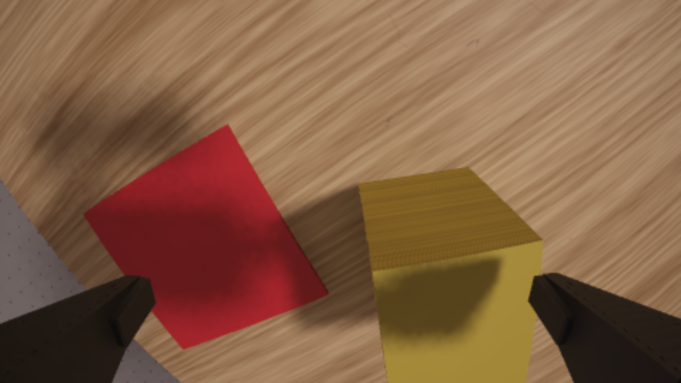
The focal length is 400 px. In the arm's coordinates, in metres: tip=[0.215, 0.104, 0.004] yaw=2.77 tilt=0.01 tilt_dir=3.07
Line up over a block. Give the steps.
Block: at (449, 289)
Spot straight below the gripper: (339, 178)
Gap right in the picture: about 0.027 m
Gap up in the picture: about -0.008 m
Picture right, in the arm's axes = (cos(yaw), sin(yaw)) = (cos(2.77), sin(2.77)) = (-0.932, 0.363)
Picture up, in the arm's axes = (-sin(yaw), cos(yaw)) = (-0.363, -0.932)
Move = gap right * picture right + gap up * picture up = 0.027 * (-0.932, 0.363) + (-0.008) * (-0.363, -0.932) = (-0.022, 0.017) m
Target = tip + move = (0.215, 0.104) + (-0.022, 0.017) = (0.193, 0.121) m
Distance to move = sqrt((-0.022)^2 + 0.017^2) = 0.028 m
Already lined up (within 0.02 m)? 0.028 >= 0.02, so no
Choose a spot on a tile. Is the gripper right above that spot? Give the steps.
Tile: at (206, 242)
Spot straight below the gripper: (339, 178)
Gap right in the picture: about -0.055 m
Gap up in the picture: about -0.026 m
Picture right, in the arm's axes = (cos(yaw), sin(yaw)) = (cos(2.77), sin(2.77)) = (-0.932, 0.363)
Picture up, in the arm's axes = (-sin(yaw), cos(yaw)) = (-0.363, -0.932)
Move = gap right * picture right + gap up * picture up = -0.055 * (-0.932, 0.363) + (-0.026) * (-0.363, -0.932) = (0.061, 0.004) m
Target = tip + move = (0.215, 0.104) + (0.061, 0.004) = (0.276, 0.108) m
Distance to move = sqrt(0.061^2 + 0.004^2) = 0.061 m
Lined up (within 0.02 m)? 0.061 >= 0.02, so no
